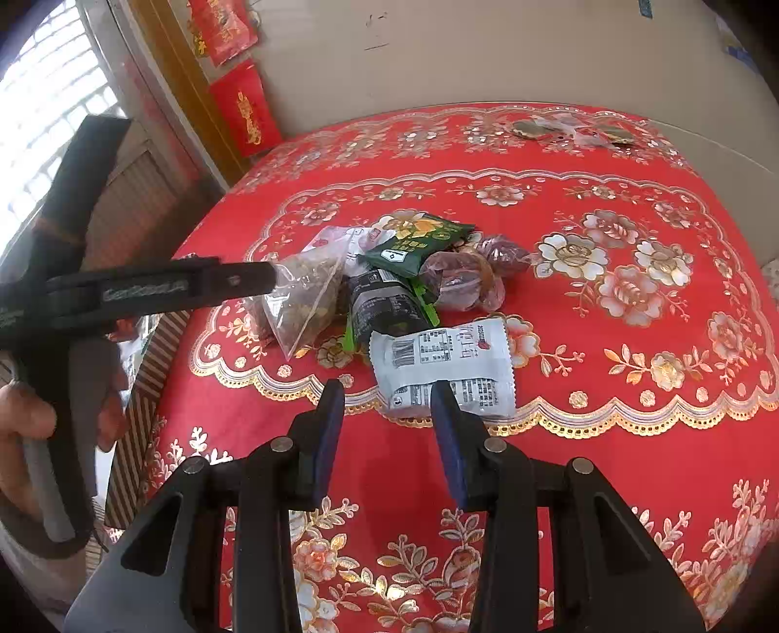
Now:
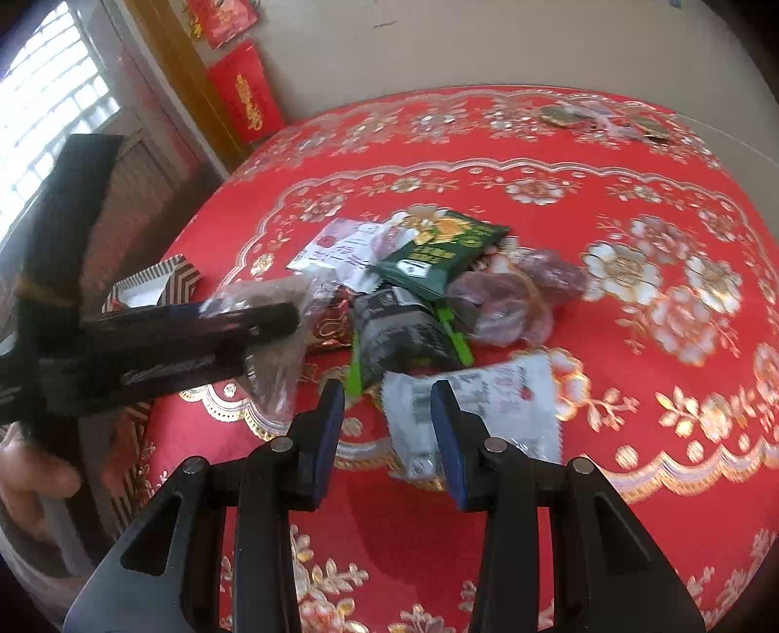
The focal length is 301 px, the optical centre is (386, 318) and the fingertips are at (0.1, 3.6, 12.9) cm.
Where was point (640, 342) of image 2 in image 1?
[586, 308]
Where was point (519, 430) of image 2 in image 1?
[478, 372]
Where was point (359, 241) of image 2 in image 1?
[349, 240]
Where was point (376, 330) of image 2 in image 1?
[364, 299]
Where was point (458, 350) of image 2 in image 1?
[428, 315]
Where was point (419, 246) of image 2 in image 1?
[400, 240]
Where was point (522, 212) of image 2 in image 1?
[487, 213]
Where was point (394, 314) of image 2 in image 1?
[378, 288]
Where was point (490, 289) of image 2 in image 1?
[449, 262]
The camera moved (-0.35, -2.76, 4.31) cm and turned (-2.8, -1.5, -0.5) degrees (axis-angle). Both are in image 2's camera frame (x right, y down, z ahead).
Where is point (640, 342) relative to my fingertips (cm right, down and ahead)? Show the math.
In image 1: (586, 308)
Lens distortion: too large to triangulate
Depth ≈ 12.8 cm
Right of the camera ≈ 14.9 cm
Down from the camera ≈ 1.4 cm
Offset = (right, down, depth) − fingertips = (14.9, 1.4, 12.8) − (0.1, 3.6, 12.9) = (14.8, -2.2, -0.1) cm
Would the fingertips close on that exact spot? no
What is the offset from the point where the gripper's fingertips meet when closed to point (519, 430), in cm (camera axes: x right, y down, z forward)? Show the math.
In image 1: (478, 372)
Lens distortion: too large to triangulate
Depth ≈ 11.7 cm
Right of the camera ≈ 5.9 cm
Down from the camera ≈ 5.0 cm
Offset = (right, down, depth) − fingertips = (5.9, 5.0, 11.7) − (0.1, 3.6, 12.9) = (5.8, 1.4, -1.2) cm
Would the fingertips close on that exact spot? no
